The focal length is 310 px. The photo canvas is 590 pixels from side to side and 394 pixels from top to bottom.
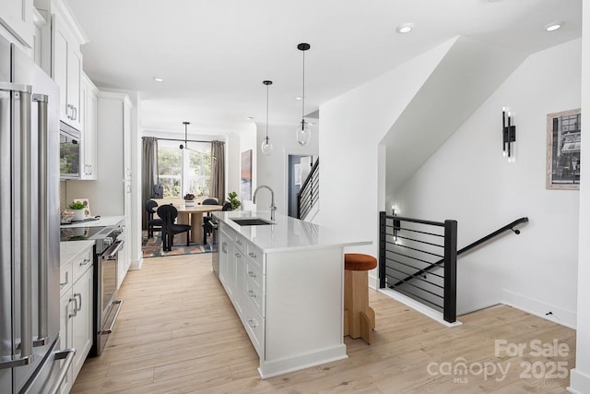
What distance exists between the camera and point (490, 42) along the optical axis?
117 inches

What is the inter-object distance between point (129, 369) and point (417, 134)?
3.73m

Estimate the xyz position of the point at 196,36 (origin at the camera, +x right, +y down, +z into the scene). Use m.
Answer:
(-0.90, -1.47, 2.88)

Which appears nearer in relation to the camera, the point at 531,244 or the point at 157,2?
the point at 157,2

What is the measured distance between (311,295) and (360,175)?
2.42 metres

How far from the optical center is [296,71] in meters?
3.76

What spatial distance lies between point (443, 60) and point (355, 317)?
8.35 ft

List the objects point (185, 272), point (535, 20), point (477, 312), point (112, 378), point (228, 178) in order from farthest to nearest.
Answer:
point (228, 178) → point (185, 272) → point (477, 312) → point (535, 20) → point (112, 378)

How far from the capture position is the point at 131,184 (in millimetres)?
4594

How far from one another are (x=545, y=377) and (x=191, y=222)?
617 centimetres

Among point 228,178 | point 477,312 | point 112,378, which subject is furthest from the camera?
point 228,178

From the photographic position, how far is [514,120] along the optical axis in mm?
3408

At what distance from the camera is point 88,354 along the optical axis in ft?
7.59

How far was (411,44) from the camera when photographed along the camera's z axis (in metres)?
3.02

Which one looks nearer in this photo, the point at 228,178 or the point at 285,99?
the point at 285,99

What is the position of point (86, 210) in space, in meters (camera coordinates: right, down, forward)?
(-2.27, 0.15, 3.40)

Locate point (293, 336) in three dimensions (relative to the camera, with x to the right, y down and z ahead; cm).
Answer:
(-1, 97, 218)

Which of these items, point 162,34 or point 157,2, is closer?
point 157,2

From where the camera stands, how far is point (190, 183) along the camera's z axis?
9258mm

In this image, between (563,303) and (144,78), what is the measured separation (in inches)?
209

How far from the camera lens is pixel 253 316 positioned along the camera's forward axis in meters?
2.34

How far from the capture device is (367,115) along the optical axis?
13.7 feet

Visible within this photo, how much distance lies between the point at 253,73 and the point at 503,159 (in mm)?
3066
